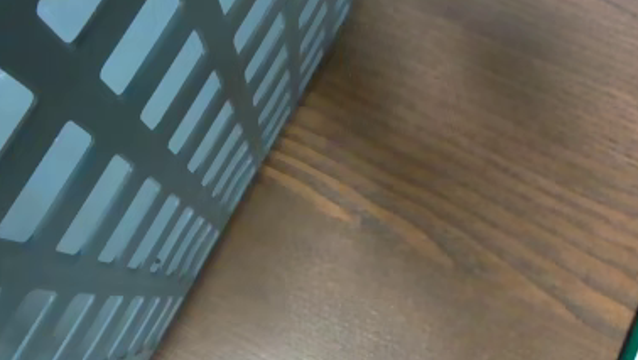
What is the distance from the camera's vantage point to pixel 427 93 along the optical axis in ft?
1.107

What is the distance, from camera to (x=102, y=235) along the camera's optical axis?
0.151 m

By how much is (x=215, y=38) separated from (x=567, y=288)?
24.1 cm

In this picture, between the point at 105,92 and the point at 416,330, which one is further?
the point at 416,330

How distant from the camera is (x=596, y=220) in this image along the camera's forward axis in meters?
0.309

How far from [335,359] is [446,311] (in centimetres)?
6.8

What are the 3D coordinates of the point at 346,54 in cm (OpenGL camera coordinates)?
(1.8, 7.7, -34.8)

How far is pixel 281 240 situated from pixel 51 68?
230 millimetres

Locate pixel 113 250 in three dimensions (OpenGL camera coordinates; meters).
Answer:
(-0.061, -0.021, -0.165)

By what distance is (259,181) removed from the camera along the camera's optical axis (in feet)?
1.082

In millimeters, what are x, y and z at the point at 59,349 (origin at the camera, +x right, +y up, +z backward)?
(-76, -50, -160)

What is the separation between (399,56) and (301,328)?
175mm

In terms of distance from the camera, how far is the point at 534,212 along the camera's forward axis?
313 millimetres

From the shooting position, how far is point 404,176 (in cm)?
32.4

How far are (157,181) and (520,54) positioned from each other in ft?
0.833

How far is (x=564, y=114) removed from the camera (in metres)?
0.328

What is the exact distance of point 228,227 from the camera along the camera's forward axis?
32.3 centimetres

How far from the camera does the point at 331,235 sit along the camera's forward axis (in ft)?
1.042

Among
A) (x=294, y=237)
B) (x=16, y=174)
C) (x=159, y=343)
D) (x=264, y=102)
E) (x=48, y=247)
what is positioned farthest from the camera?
(x=294, y=237)

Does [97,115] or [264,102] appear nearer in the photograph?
[97,115]

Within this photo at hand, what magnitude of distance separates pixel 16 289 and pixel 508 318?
253 millimetres

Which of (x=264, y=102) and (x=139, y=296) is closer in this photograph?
(x=139, y=296)

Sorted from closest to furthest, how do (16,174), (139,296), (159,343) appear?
(16,174) → (139,296) → (159,343)
